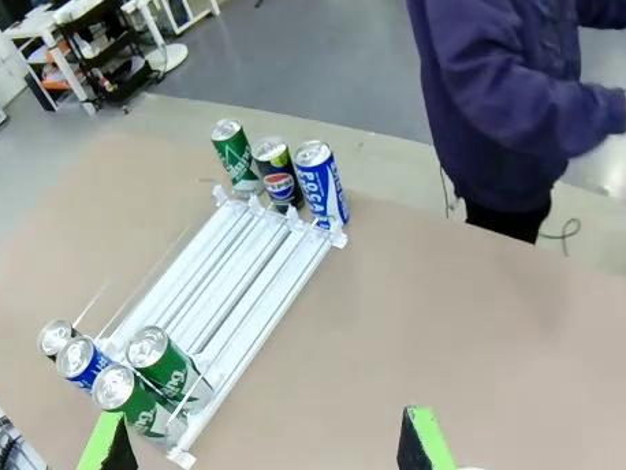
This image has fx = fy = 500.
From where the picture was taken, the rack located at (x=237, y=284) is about 2.4 ft away.
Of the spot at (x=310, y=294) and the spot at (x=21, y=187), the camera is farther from the spot at (x=21, y=187).
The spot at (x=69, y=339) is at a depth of 1.8 ft.
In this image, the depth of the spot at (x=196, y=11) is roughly 11.6 ft.
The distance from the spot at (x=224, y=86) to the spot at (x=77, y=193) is 6.0 ft.
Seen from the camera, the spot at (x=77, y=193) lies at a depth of 3.6 ft.
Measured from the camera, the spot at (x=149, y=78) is 9.8 ft away.
